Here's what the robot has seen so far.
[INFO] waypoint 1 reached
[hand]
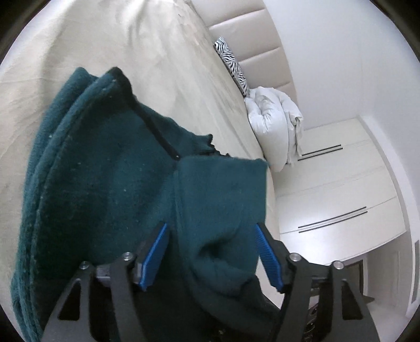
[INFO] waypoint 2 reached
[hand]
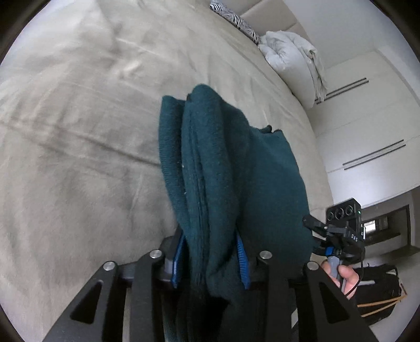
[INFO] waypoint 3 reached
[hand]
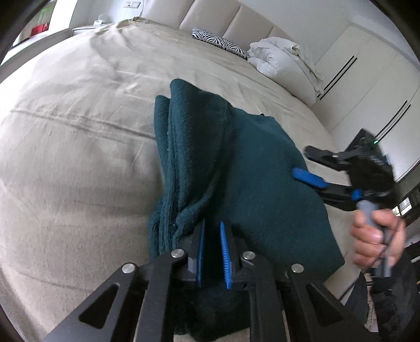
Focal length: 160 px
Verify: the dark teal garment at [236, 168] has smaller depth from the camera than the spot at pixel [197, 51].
Yep

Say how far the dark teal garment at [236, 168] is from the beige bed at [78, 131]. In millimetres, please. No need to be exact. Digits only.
158

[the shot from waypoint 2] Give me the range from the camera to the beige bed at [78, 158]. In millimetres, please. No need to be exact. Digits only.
76

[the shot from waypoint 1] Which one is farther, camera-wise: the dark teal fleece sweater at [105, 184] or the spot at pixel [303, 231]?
spot at pixel [303, 231]

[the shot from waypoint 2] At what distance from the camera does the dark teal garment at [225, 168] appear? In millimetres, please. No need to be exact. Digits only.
105

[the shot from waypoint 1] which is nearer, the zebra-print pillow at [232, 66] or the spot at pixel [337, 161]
zebra-print pillow at [232, 66]

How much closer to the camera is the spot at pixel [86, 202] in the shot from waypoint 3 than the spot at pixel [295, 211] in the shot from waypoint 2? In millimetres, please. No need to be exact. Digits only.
109

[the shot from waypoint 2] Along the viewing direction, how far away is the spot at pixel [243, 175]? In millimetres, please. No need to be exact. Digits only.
156

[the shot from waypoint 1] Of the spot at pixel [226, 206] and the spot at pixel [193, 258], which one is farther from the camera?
spot at pixel [226, 206]

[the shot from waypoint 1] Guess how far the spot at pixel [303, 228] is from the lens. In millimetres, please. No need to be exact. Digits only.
1710

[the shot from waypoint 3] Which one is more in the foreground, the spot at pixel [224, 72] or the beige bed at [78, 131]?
beige bed at [78, 131]

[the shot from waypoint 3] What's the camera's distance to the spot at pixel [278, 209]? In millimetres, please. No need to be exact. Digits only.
136

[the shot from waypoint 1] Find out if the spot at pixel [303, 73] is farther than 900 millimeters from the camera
Yep

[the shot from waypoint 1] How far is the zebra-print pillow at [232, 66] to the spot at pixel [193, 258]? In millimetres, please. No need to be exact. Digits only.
1400

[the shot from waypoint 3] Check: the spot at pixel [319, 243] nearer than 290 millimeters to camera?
Yep

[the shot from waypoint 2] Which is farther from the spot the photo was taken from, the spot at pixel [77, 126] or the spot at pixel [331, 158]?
spot at pixel [331, 158]

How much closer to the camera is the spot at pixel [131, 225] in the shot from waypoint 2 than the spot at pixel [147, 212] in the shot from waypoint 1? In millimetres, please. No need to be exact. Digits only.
28

